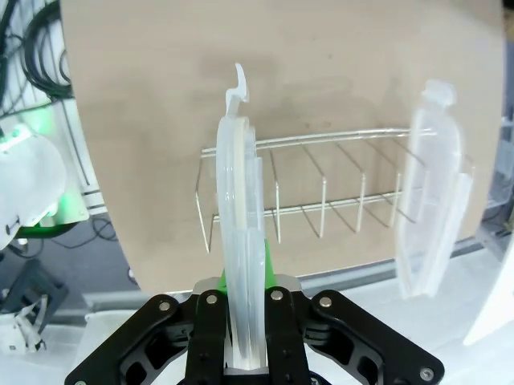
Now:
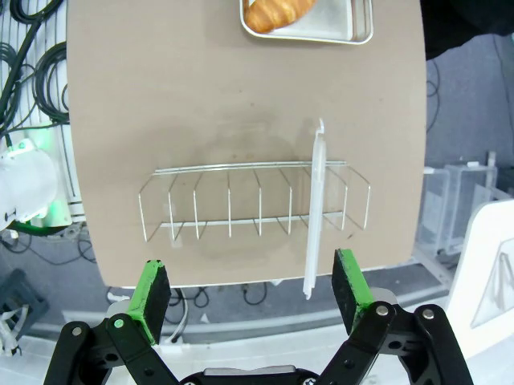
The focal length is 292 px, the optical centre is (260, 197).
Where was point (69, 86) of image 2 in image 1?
[68, 51]
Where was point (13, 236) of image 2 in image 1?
[22, 242]
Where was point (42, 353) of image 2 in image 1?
[66, 341]
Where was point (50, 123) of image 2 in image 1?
[48, 100]
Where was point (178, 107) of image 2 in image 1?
[229, 62]
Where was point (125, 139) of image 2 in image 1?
[156, 111]
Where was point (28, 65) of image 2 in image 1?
[14, 36]
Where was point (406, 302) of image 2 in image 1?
hidden
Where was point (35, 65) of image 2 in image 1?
[23, 34]
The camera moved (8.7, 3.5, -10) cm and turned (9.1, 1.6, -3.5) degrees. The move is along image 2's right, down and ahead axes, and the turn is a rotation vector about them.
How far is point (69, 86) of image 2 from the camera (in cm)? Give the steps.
Match in image 1: (68, 51)
Lens distortion: too large to triangulate
Depth by eye ≈ 37.3 cm
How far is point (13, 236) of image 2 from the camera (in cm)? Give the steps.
Match in image 1: (22, 242)
Lens distortion: too large to triangulate
Depth by eye ≈ 49.7 cm
